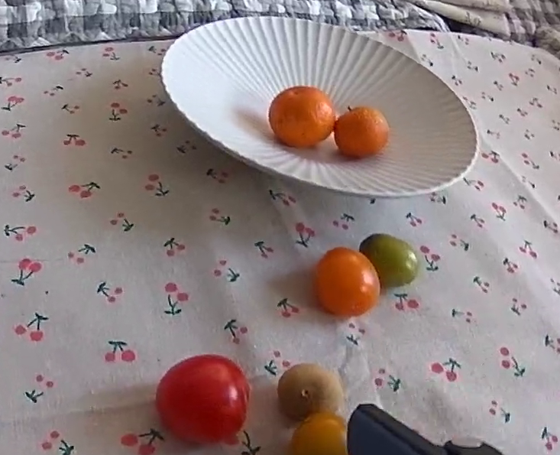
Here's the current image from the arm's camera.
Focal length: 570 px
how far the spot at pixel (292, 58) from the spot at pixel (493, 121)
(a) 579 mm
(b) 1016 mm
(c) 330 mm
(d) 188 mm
(d) 188 mm
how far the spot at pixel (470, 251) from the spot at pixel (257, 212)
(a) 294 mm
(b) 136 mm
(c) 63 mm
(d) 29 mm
(b) 136 mm
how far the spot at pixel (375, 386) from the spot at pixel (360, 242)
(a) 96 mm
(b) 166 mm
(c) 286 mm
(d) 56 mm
(a) 96 mm
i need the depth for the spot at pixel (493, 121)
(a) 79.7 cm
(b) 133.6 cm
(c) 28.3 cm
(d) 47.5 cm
(d) 47.5 cm
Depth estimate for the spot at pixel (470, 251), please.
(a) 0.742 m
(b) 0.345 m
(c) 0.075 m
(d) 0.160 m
(b) 0.345 m
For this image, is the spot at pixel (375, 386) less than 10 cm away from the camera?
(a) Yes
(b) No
(b) No
